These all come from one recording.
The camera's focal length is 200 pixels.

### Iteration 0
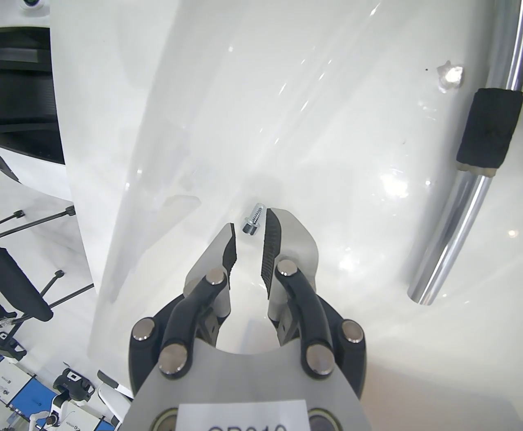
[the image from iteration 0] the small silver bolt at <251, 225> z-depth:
14.7 cm

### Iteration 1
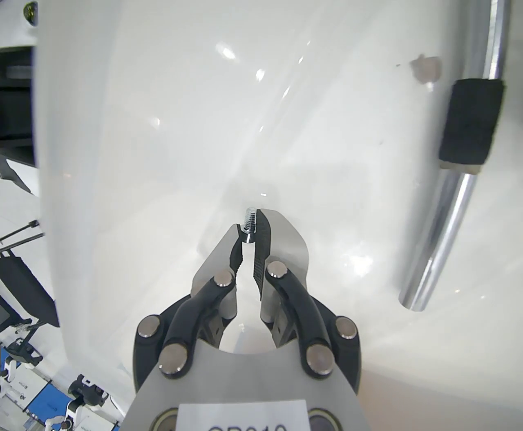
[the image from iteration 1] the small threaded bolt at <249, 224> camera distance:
11.7 cm

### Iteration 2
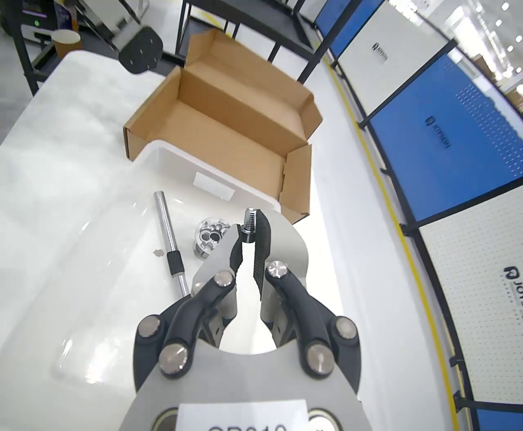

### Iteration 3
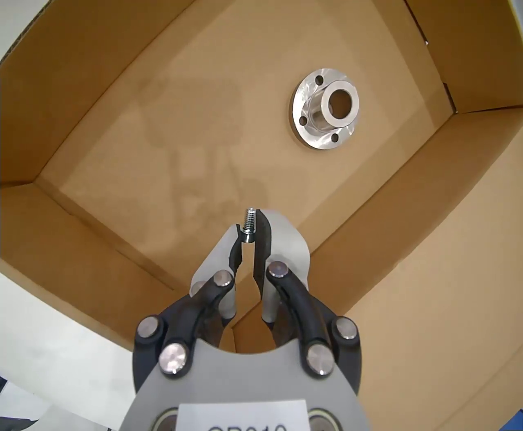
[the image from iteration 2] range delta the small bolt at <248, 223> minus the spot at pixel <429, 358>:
-110.8 cm
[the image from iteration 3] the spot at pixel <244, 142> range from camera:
15.3 cm
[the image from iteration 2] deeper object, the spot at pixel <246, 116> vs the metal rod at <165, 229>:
the spot at pixel <246, 116>
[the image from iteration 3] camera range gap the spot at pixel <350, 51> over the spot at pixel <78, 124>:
2.1 cm
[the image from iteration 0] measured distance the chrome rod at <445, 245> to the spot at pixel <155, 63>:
19.9 cm
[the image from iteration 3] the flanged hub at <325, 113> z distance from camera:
13.2 cm
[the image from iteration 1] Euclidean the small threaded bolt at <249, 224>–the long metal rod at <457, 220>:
10.8 cm
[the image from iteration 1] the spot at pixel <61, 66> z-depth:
12.6 cm
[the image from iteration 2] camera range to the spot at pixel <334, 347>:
6.2 cm
